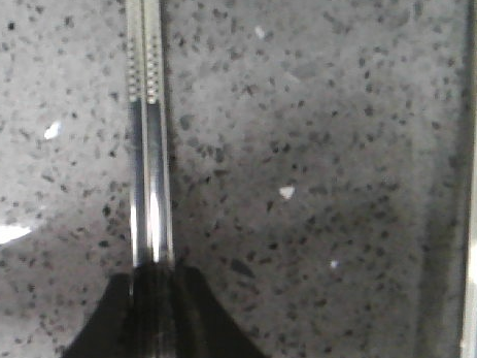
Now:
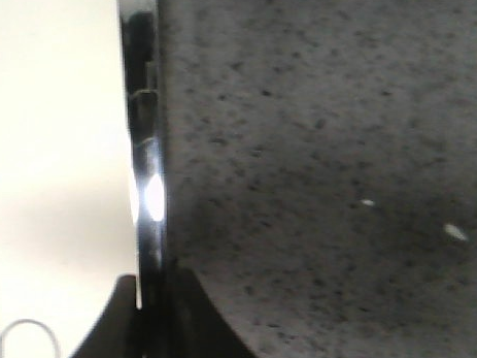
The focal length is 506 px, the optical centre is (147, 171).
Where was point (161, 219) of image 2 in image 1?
moved
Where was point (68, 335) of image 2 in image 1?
out of view
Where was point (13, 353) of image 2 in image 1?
out of view
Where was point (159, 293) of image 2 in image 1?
on the gripper
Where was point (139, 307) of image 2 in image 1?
on the gripper
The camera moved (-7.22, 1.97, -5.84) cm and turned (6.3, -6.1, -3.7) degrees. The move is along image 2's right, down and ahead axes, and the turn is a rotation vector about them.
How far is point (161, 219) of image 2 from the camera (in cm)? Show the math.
Match in image 1: it moved, so can't triangulate
Estimated depth ≈ 11.7 cm
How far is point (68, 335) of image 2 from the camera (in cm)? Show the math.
Match in image 1: out of view, so can't triangulate
Estimated depth ≈ 19.2 cm
